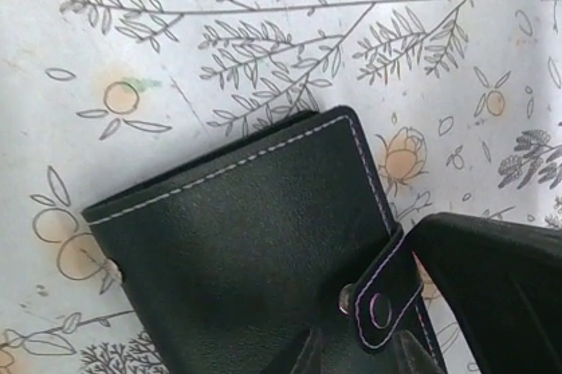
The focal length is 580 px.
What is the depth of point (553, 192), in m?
0.238
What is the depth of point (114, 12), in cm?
14.4
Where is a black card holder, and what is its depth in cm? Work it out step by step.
Position in the image: (254, 241)
Opposite edges: (168, 369), (413, 263)
Apparent size = sqrt((413 - 168)^2 + (369 - 263)^2) = 267 px
Physical size: about 7.6 cm
Distance from the camera = focal length * physical size / apparent size = 580 * 7.6 / 267 = 16.5 cm
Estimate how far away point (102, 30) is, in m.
0.143
